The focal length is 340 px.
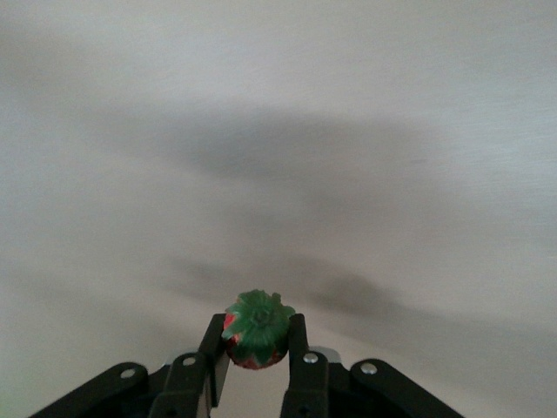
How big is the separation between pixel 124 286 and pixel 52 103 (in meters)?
0.141

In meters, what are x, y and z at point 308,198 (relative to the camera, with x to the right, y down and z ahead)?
(0.016, -0.006, 0.190)

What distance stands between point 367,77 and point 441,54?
34 mm

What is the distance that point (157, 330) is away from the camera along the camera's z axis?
0.809 ft

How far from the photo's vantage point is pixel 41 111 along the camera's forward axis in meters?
0.244

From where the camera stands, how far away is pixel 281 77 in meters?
0.181

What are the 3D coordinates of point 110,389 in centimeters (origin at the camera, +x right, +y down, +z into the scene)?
(-5.1, 5.4, 10.0)

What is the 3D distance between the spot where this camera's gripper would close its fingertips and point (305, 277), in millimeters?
48

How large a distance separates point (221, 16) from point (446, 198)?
0.154m

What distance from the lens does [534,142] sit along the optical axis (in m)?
0.150

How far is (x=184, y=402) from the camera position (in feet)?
0.290

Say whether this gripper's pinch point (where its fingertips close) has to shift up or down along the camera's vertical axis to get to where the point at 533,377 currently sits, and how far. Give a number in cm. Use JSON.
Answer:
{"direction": "down", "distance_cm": 2.5}

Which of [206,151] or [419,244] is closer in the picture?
[419,244]

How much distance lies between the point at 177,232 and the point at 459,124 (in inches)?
6.87

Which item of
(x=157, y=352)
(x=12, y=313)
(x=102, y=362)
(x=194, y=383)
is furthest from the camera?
(x=12, y=313)

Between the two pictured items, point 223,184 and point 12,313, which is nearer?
point 223,184

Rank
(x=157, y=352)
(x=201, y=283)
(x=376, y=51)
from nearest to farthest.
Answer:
(x=376, y=51), (x=201, y=283), (x=157, y=352)

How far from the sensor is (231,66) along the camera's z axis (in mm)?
188

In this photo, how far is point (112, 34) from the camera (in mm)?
211

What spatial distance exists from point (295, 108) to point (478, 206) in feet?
0.344

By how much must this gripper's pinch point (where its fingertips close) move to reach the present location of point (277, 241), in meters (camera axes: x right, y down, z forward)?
(0.009, -0.041, 0.037)

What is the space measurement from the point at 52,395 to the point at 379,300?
31.2cm

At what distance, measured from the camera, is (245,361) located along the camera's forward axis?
13.1 centimetres

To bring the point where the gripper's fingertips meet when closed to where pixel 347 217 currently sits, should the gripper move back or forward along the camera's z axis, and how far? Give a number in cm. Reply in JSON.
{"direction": "forward", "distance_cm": 2.1}

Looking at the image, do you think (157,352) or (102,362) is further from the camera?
(102,362)

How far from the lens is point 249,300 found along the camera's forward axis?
5.64 inches

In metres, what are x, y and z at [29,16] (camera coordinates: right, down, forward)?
(-0.173, -0.134, 0.231)
